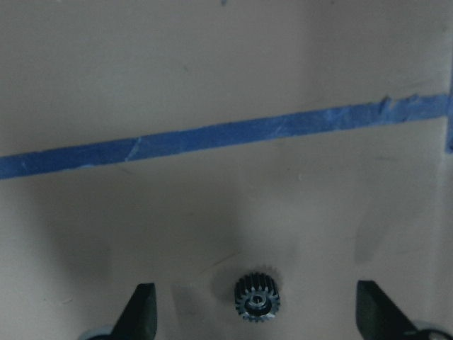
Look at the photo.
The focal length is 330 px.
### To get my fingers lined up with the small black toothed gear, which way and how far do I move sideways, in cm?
right 0.2

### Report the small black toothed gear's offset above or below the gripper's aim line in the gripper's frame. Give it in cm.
down 0.5

